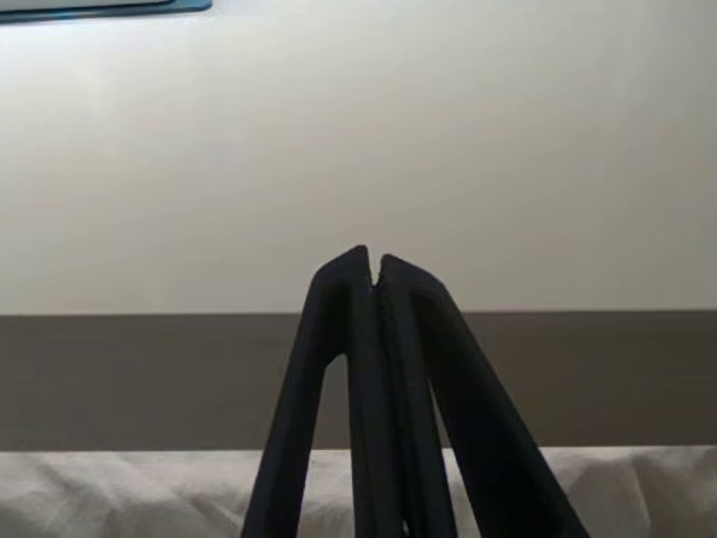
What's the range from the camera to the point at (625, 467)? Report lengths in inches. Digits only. 26.9
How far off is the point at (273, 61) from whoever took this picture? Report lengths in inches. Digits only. 22.2
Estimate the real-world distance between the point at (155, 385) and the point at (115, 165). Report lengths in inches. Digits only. 5.0
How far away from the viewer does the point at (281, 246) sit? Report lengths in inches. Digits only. 16.8
